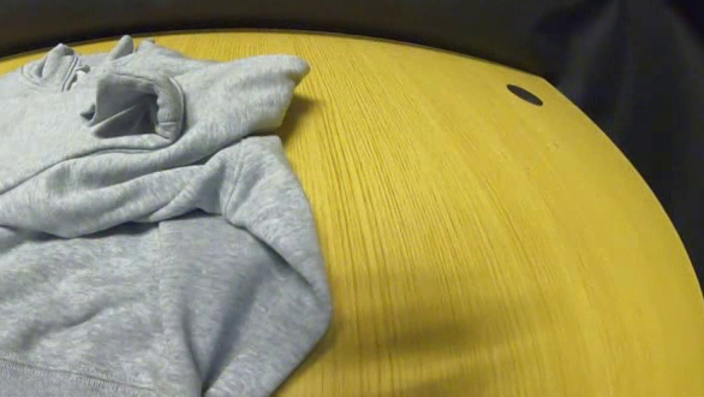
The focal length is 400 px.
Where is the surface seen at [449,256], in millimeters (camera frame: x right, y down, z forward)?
(61, 36, 226)

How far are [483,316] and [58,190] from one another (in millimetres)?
243

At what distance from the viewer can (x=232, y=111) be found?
23.3 centimetres

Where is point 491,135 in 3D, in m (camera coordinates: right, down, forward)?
(0.149, -0.076, 0.374)

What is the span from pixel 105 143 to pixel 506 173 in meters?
0.31

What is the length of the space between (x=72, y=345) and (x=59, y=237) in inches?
2.97

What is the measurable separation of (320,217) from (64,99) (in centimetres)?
23.1

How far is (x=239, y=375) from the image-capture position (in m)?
0.13

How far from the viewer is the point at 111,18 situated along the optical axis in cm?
44.3

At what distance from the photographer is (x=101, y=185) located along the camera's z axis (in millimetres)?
172

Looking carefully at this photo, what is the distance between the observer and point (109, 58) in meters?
0.32

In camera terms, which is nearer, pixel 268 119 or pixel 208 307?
pixel 208 307

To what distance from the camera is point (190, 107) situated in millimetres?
227

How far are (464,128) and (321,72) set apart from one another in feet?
0.55

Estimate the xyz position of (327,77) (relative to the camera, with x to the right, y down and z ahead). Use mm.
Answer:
(-16, -150, 409)

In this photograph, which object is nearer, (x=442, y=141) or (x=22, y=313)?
(x=22, y=313)

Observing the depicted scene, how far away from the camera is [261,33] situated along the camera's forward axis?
0.51m

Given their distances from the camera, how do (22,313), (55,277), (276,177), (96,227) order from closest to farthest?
1. (22,313)
2. (55,277)
3. (96,227)
4. (276,177)

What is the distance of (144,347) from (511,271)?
0.708 ft

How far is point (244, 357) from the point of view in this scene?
14.1cm

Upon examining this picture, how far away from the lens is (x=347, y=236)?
22.0cm

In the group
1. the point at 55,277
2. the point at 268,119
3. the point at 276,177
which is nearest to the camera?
the point at 55,277

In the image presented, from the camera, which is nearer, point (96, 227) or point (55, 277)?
point (55, 277)
